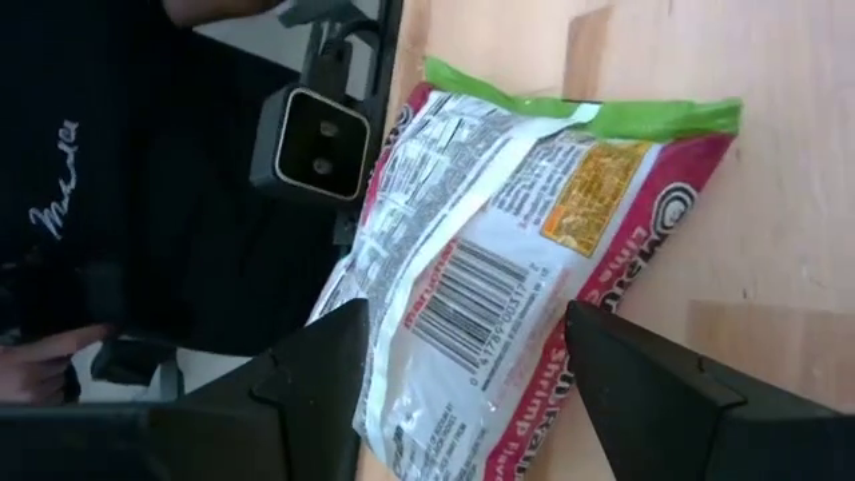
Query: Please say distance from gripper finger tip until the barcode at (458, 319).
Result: 7 mm
